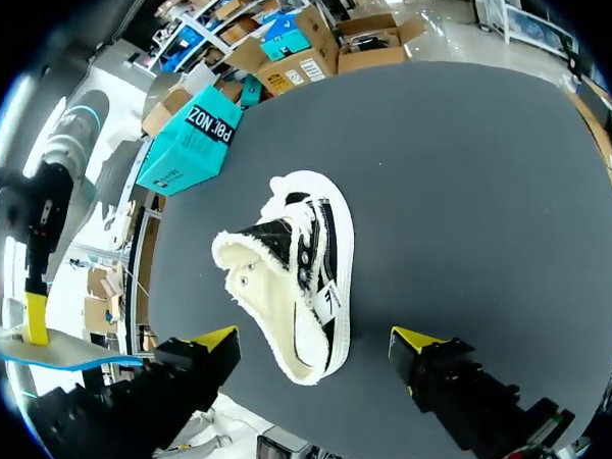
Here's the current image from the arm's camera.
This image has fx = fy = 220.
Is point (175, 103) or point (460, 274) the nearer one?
point (460, 274)
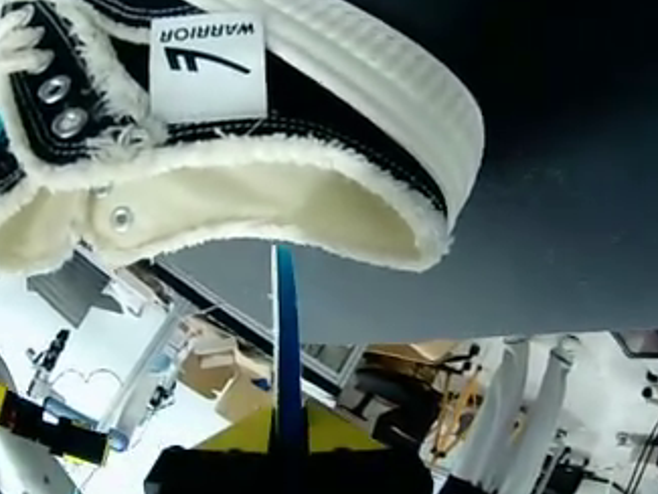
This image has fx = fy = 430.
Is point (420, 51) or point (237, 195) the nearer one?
point (420, 51)
